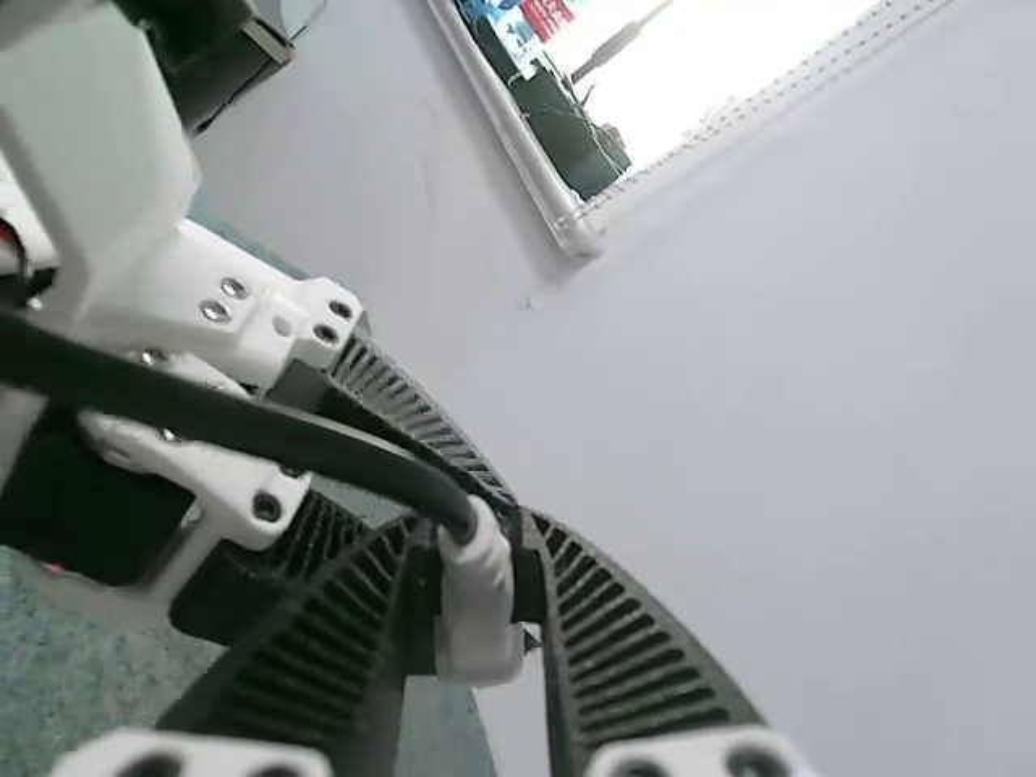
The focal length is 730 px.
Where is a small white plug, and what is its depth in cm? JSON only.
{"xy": [463, 607], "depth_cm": 11.4}
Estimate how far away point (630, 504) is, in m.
0.58
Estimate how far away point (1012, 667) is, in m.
0.42
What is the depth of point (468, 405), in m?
0.70
